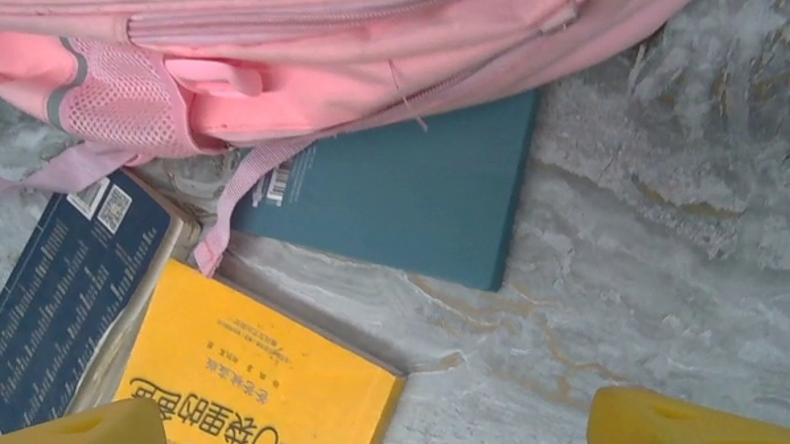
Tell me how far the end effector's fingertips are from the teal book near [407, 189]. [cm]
15.2 centimetres

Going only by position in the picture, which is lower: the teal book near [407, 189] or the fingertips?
the fingertips

